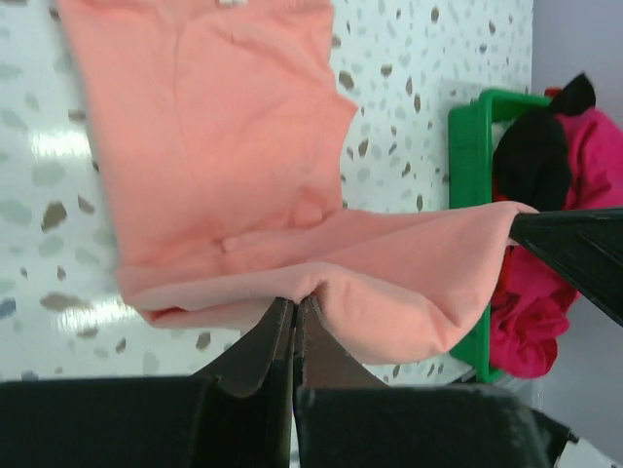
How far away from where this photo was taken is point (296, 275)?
14.0cm

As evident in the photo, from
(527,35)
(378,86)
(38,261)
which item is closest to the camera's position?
(38,261)

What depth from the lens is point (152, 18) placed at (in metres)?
0.274

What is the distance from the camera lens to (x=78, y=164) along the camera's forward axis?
255mm

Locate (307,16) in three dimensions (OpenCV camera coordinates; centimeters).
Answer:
(-1.0, -20.5, 34.9)

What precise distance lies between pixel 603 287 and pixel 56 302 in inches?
13.30

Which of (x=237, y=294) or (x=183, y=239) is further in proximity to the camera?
(x=183, y=239)

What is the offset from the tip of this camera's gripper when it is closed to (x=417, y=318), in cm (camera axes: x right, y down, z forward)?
(5.1, 1.1, 1.7)

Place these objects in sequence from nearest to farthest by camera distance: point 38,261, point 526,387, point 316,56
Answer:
point 38,261 < point 316,56 < point 526,387

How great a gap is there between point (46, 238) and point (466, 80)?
507 millimetres

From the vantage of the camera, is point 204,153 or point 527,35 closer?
point 204,153

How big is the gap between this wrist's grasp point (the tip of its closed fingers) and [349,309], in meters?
0.021

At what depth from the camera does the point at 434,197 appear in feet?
1.605

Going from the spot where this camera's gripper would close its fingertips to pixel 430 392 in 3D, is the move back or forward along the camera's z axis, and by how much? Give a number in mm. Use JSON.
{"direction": "back", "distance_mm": 116}

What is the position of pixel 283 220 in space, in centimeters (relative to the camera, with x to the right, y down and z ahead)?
(-3.1, -1.5, 34.5)

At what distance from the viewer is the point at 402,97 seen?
43.8 cm

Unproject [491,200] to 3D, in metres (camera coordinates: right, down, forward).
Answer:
(0.211, -0.045, 0.460)

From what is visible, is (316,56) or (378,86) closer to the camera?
(316,56)

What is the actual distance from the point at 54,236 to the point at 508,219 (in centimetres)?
28.4

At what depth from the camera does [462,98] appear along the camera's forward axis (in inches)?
19.98

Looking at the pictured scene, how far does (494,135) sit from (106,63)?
43.5 cm

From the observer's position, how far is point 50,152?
245 mm

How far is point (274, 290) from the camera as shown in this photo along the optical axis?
145 millimetres

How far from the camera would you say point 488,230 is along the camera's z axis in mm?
199

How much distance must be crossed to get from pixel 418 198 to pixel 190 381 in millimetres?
461

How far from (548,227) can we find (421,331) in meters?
0.109

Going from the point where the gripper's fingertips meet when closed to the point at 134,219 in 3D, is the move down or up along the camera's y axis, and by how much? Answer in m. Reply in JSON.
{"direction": "up", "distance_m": 0.037}
